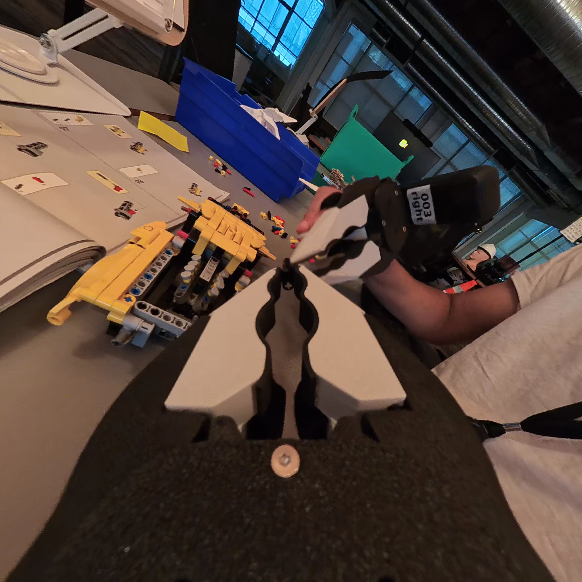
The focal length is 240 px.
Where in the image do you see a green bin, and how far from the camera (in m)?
[356, 154], 1.303 m

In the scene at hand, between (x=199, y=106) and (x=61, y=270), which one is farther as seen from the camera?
(x=199, y=106)

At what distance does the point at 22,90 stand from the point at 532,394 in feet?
2.19

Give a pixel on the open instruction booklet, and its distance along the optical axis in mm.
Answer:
[63, 195], 211 mm

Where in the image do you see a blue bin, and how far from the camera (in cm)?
[239,138], 48.0 cm

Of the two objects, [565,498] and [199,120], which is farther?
[199,120]

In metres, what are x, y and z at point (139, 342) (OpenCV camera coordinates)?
(-0.103, 0.035, 0.166)

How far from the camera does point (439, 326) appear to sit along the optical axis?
16.41 inches

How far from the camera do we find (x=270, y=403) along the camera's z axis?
20.6 cm

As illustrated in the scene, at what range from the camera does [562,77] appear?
344.2 cm

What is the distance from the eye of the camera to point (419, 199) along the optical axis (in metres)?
0.25

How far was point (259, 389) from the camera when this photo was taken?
0.07 meters

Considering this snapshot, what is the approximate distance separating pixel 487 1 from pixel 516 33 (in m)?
0.58

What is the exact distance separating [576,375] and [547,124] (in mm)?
6083

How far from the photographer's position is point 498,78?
12.677ft

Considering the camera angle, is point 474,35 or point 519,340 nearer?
point 519,340

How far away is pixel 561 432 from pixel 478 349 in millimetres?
123

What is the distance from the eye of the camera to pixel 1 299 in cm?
13.0

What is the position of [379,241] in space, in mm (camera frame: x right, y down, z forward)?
(89, -51, 248)

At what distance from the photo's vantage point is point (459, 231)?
119.3 cm
